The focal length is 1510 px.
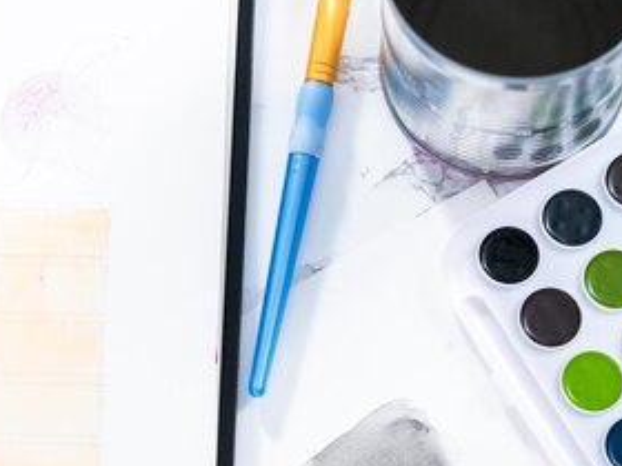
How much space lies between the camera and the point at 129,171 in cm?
70

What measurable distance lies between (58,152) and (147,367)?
0.11 metres

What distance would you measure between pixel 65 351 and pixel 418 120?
0.64 feet

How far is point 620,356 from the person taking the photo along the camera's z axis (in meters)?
0.70

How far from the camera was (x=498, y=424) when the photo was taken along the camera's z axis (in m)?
0.71

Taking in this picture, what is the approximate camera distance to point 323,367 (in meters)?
0.71

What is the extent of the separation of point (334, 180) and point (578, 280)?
0.12 meters

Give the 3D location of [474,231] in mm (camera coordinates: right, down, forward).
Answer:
(76, -1, 709)

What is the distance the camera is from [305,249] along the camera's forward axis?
0.72m

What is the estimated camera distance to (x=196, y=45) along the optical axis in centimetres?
71

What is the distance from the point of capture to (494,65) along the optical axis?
62cm

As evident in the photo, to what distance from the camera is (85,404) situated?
0.69 metres

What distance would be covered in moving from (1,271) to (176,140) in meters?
0.10

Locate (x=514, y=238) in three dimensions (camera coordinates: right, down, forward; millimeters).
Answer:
(94, 2, 710)

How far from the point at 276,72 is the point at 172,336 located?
0.47 ft

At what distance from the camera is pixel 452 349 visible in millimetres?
713

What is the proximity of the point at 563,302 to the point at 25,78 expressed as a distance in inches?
10.7

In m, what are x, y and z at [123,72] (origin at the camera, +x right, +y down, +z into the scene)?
(-0.09, -0.08, 0.71)
